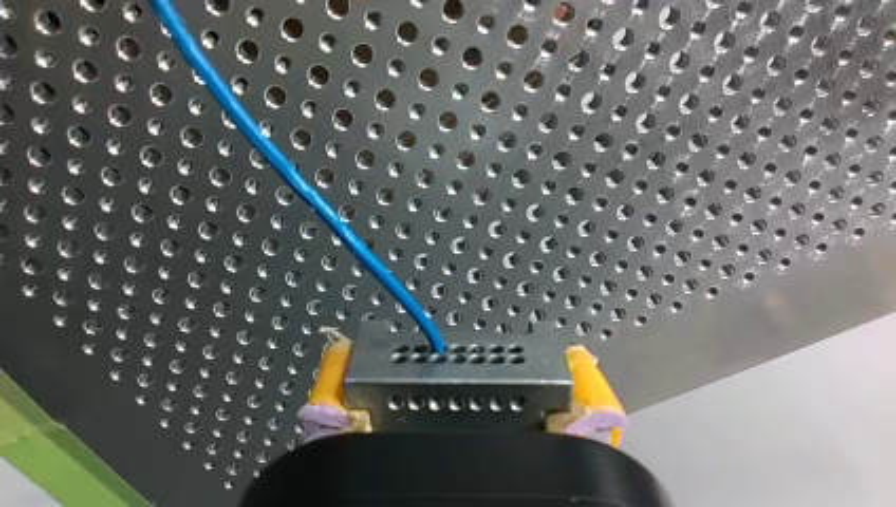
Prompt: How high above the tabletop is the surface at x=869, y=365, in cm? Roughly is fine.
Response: It's 0 centimeters up.

